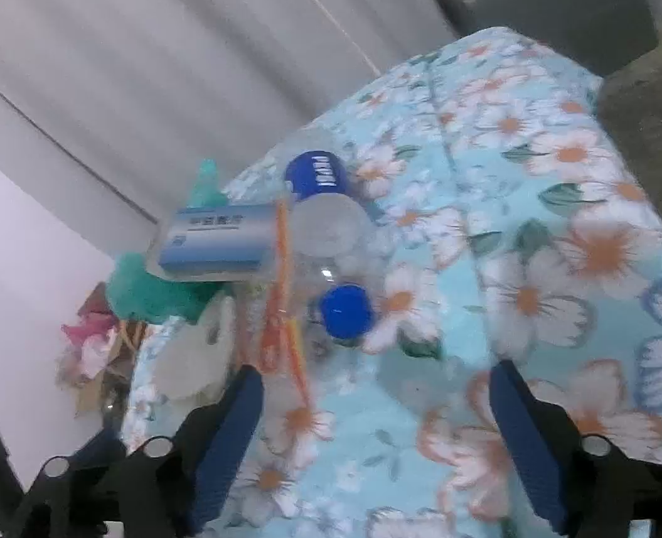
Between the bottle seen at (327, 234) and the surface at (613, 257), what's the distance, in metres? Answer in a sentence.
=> The distance separating the bottle seen at (327, 234) and the surface at (613, 257) is roughly 0.197 meters.
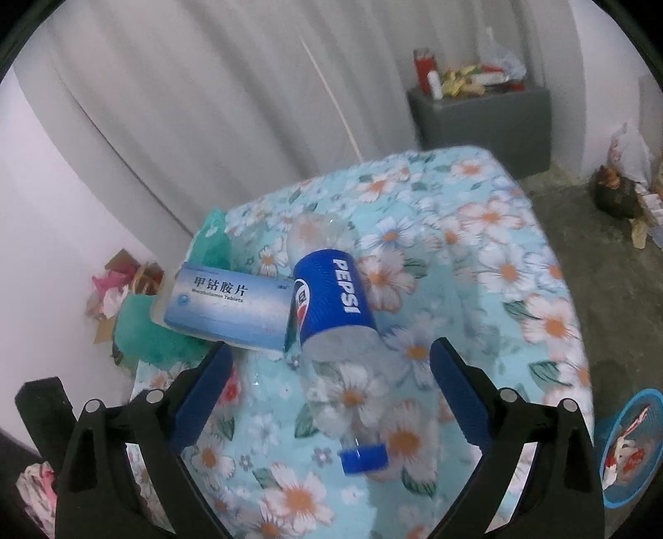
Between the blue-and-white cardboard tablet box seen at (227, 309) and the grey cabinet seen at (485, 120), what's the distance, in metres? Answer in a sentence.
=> The distance separating the blue-and-white cardboard tablet box seen at (227, 309) and the grey cabinet seen at (485, 120) is roughly 0.937 meters.
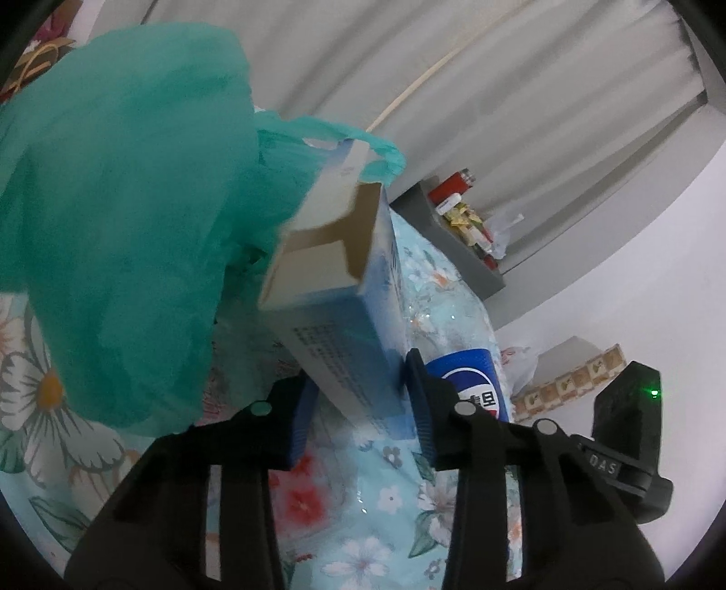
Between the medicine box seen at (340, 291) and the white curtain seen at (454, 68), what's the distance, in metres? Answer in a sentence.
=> The distance separating the medicine box seen at (340, 291) and the white curtain seen at (454, 68) is roughly 0.982 meters.
